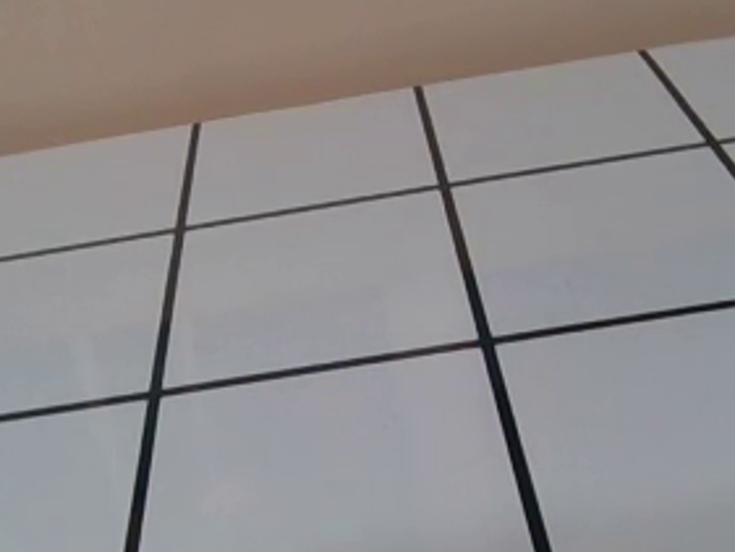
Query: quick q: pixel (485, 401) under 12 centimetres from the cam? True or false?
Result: False
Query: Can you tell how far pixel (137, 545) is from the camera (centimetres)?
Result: 25.6 centimetres
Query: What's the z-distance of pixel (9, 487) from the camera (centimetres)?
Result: 28.2 centimetres
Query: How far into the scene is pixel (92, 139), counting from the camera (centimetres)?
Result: 48.4 centimetres
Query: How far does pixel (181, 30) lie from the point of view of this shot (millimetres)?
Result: 465 millimetres
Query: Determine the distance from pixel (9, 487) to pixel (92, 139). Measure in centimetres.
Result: 23.7 centimetres
